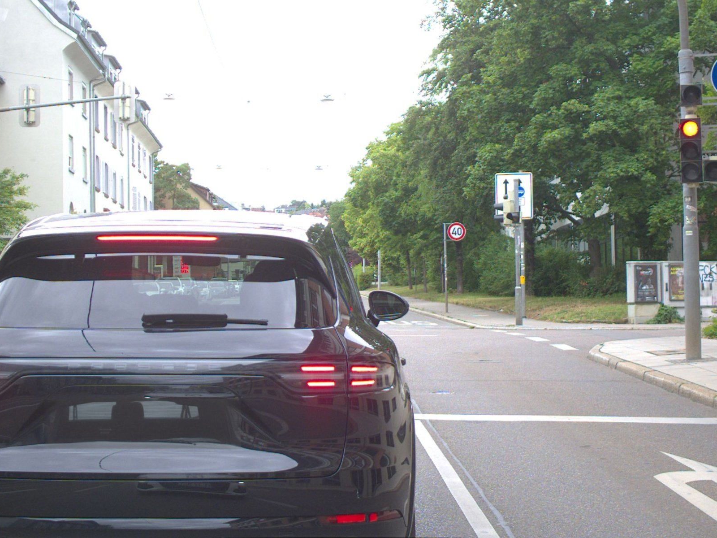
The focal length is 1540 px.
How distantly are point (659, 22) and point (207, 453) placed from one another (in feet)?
130

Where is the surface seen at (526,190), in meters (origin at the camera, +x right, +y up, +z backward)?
(4.53, 2.10, -41.43)

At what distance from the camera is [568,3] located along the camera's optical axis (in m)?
41.6

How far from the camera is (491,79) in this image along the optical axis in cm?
5227

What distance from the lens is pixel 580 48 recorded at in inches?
1732

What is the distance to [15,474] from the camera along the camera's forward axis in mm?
5331

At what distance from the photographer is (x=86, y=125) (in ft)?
232

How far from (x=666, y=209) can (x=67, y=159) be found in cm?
3500

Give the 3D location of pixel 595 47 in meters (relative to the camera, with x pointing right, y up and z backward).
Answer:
(6.46, 6.01, -41.99)

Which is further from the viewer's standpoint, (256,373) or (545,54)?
(545,54)

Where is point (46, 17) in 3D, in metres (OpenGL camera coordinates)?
(-13.93, 11.17, -68.37)

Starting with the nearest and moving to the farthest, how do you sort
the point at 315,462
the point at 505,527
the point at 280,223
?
the point at 315,462, the point at 280,223, the point at 505,527

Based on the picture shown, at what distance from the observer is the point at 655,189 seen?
136 feet

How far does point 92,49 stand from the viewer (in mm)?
69849

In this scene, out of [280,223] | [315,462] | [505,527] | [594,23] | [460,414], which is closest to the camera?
[315,462]

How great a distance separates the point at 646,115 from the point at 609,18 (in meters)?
7.16

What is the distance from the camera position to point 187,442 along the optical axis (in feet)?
17.5

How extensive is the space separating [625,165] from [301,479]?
3572 cm

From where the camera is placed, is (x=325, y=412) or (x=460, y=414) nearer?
(x=325, y=412)

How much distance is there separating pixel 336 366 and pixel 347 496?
1.49 ft

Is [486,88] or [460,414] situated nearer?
[460,414]

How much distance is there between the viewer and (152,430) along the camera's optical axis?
5335mm

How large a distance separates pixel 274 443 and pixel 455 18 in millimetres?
49122
